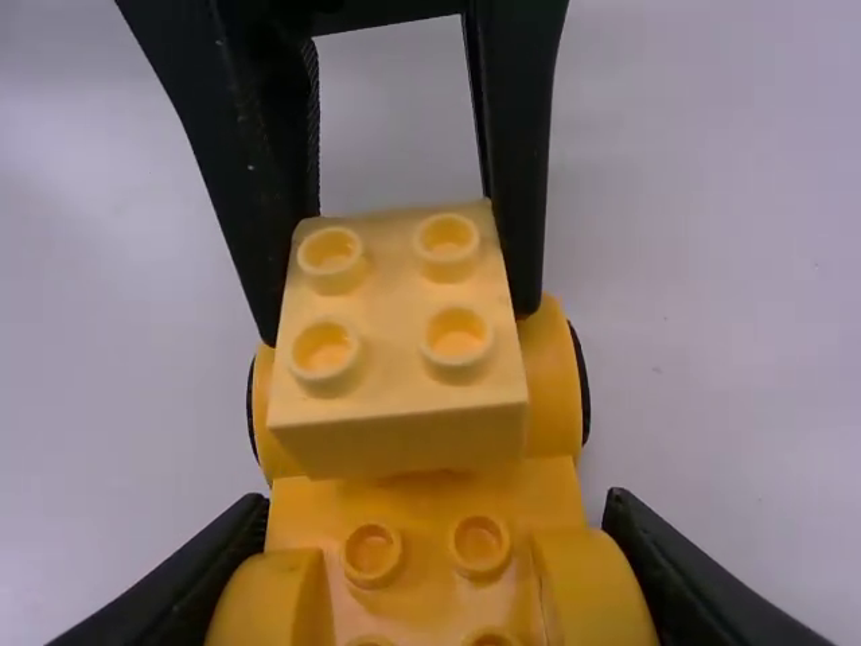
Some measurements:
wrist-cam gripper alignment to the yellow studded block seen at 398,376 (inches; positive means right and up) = -0.2, 1.5
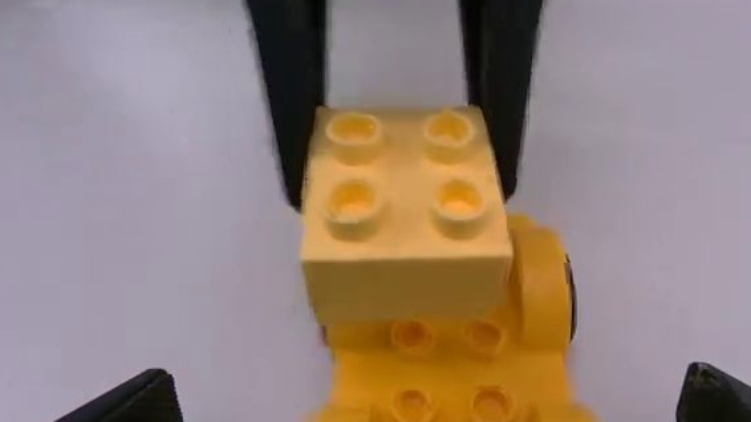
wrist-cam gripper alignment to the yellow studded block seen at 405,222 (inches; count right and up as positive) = -0.1, 1.3
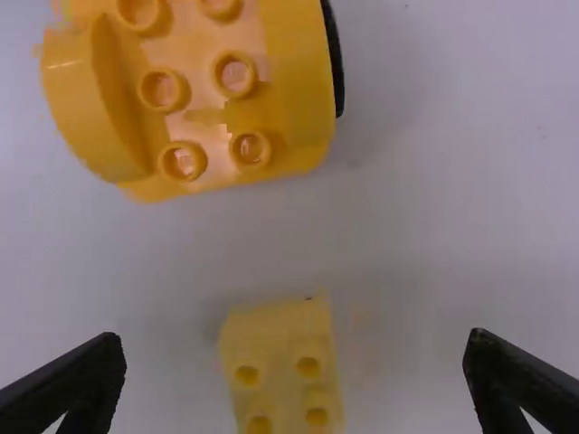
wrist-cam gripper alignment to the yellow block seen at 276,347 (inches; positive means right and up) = -0.2, 0.0
